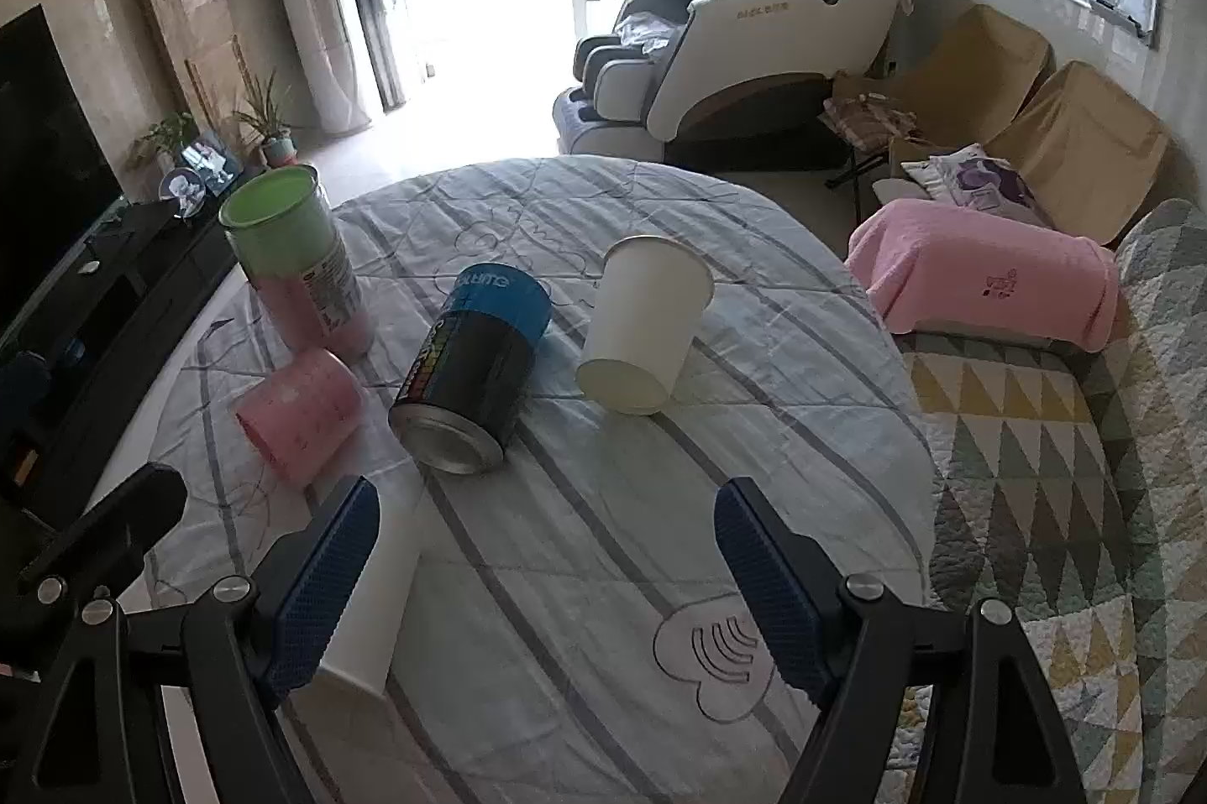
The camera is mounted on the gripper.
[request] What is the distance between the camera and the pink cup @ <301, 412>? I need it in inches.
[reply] Looks like 10.1 in.
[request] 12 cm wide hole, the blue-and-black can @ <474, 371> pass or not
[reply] Yep
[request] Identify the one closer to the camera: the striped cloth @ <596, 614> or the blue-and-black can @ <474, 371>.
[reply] The striped cloth sits closer.
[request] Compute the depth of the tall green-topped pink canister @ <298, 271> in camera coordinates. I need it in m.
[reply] 0.279 m from the camera.
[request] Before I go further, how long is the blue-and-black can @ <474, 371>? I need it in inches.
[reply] Roughly 4.9 in at its longest.
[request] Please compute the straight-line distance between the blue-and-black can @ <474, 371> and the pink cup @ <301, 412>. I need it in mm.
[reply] Close to 98 mm.
